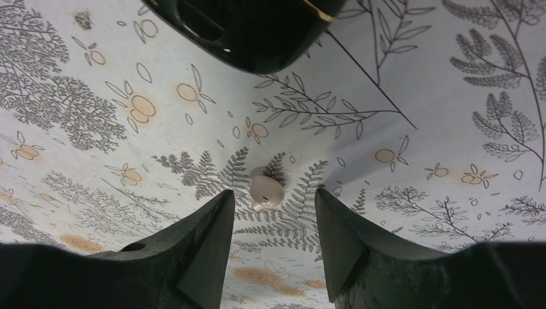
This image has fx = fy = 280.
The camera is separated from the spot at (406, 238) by 17.0 centimeters.
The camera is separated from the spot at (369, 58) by 9.1 centimeters.
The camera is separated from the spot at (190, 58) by 10.1 centimeters.
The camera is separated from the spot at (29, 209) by 22.4 centimeters.
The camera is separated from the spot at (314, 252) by 20.3 centimeters.
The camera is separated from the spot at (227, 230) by 12.4 centimeters.
